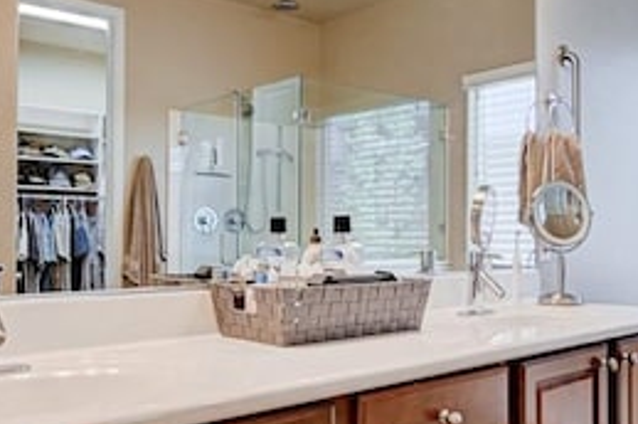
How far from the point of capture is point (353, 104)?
1.89 metres

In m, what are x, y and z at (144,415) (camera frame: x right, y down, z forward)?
(-0.21, 0.25, 0.90)

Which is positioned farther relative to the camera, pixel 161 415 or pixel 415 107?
pixel 415 107

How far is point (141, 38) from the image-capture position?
1.55 m

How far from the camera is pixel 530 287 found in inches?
94.4

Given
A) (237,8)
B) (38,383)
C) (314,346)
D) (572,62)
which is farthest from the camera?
(572,62)

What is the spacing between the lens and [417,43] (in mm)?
2082

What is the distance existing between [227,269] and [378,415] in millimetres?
584

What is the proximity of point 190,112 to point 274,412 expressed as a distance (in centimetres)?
79

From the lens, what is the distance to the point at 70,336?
1.41m

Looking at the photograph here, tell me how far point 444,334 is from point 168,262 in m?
0.64

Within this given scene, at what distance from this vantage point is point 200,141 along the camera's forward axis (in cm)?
162

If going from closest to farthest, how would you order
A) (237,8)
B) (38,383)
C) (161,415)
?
(161,415) → (38,383) → (237,8)

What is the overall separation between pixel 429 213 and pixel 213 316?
0.81m

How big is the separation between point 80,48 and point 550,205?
1.55m

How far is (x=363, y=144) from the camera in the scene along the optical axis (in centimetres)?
193

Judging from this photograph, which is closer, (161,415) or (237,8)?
(161,415)

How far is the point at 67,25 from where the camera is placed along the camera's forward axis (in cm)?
147

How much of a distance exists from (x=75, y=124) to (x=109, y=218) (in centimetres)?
19

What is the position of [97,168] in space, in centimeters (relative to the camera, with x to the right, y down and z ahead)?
(-43, -8, 149)

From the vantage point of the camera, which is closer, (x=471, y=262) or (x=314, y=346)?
(x=314, y=346)

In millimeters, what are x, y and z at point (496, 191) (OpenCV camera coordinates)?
(599, -67, 2289)

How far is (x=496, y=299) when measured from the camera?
2.20 m
